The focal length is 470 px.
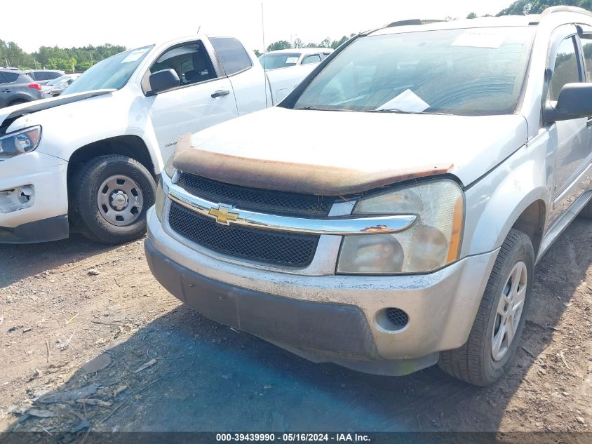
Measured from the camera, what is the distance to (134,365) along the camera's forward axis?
2.69 metres

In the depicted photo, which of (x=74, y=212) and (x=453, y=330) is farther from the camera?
(x=74, y=212)

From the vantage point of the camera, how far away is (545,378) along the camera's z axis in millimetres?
2522

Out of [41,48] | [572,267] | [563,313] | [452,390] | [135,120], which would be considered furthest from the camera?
[41,48]

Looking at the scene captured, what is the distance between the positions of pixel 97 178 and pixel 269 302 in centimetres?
290

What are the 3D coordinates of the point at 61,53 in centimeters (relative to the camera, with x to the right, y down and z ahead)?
(-3631, -2605, 7346)

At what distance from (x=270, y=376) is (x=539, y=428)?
52.1 inches

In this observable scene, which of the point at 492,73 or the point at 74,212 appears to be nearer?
the point at 492,73

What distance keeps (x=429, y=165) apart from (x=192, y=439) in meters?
1.60

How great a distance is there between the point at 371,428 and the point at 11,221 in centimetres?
334

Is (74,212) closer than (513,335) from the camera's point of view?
No

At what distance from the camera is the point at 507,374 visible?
257 centimetres

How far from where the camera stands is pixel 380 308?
1.88 metres

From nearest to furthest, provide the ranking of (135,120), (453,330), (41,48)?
(453,330), (135,120), (41,48)

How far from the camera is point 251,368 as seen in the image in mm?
2631

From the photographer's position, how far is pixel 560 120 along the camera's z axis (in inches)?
111

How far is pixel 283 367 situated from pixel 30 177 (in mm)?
2712

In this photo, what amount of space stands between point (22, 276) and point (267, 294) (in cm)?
293

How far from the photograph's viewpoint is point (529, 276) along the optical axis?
102 inches

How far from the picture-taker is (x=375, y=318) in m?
1.91

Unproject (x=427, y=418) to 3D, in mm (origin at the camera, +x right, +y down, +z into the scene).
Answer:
(625, 934, 2255)

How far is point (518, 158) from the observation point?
2333 mm

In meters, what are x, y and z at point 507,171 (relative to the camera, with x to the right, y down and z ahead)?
(0.99, -0.24, 2.21)
